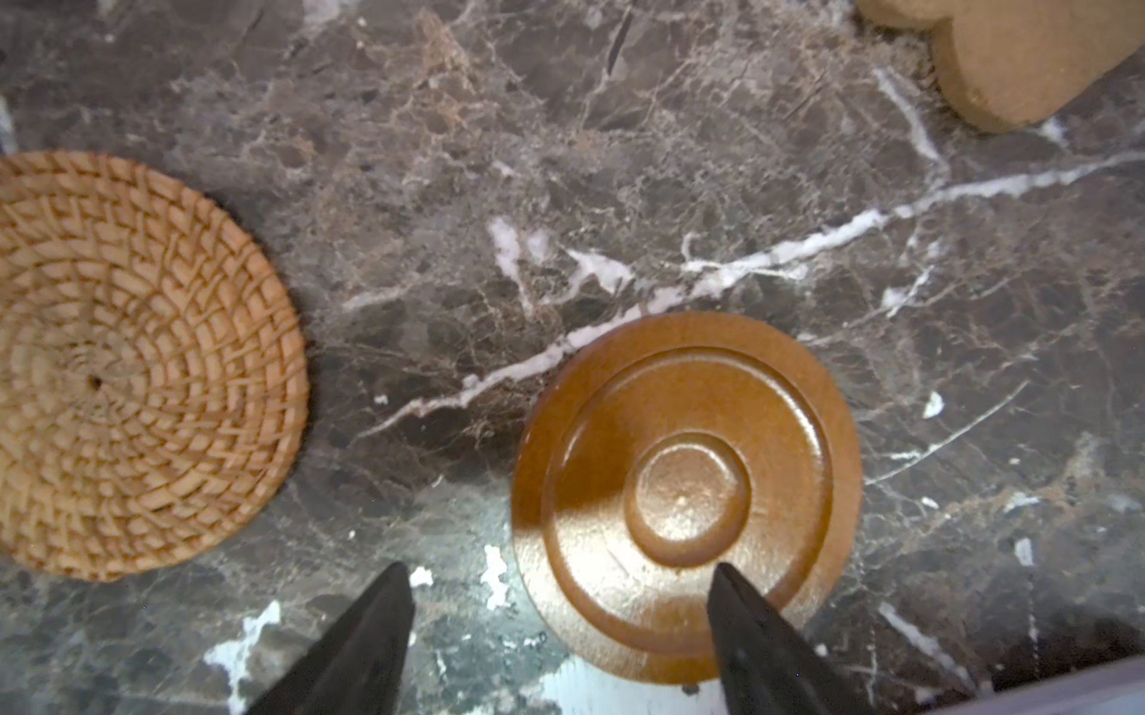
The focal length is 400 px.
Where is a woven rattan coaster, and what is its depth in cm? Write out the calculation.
Position in the image: (152, 361)
Edge pixels: (153, 171), (153, 567)
Size in the image = 567 - 171 = 396 px
True size ≈ 10.1 cm
Depth = focal length * true size / size in the image = 400 * 10.1 / 396 = 10.2 cm
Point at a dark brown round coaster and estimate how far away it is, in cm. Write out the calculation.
Position in the image: (689, 463)
Edge pixels: (526, 586), (841, 396)
Size in the image = sqrt((841 - 526)^2 + (586 - 396)^2) = 368 px
True size ≈ 10.8 cm
Depth = focal length * true size / size in the image = 400 * 10.8 / 368 = 11.7 cm
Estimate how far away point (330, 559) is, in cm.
12.3
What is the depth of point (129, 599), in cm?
11.8
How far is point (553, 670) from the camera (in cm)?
13.5
